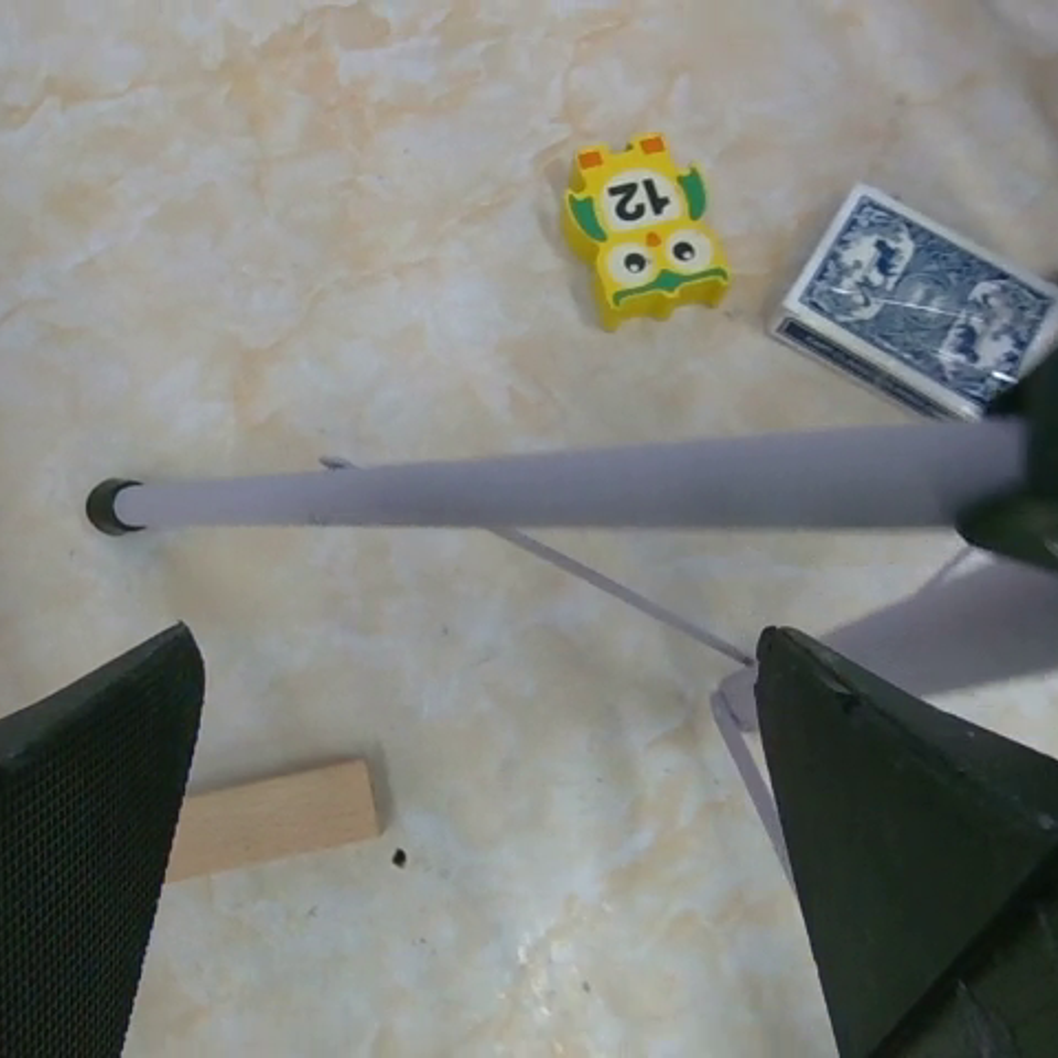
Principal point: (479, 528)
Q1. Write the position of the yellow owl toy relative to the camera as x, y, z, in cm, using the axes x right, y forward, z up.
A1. (5.9, 35.5, 11.3)

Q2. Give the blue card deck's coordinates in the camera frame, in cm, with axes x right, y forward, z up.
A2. (16.4, 34.6, 7.7)

